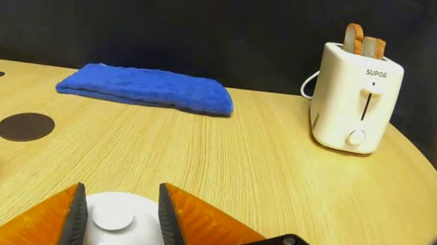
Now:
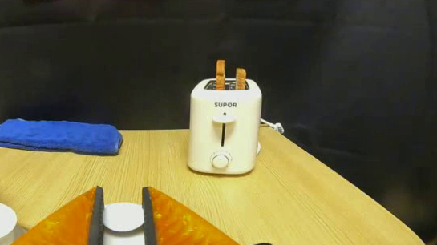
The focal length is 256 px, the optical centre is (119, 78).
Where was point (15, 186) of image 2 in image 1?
[116, 148]
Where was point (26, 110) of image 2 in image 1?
[112, 55]
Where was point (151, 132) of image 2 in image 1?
[263, 95]
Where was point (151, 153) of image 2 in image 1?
[267, 119]
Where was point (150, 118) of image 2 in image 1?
[260, 79]
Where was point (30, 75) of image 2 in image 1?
[126, 15]
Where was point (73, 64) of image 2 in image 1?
[183, 6]
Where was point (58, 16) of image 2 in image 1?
out of view
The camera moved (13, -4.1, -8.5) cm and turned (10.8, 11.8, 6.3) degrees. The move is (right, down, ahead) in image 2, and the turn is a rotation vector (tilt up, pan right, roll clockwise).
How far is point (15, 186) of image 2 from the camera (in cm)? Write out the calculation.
Same point in image 1: (116, 148)
Lens distortion: too large to triangulate
Depth by eye ≈ 39.3 cm
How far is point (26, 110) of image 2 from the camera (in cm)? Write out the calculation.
Same point in image 1: (112, 55)
Lens distortion: too large to triangulate
Depth by eye ≈ 71.9 cm
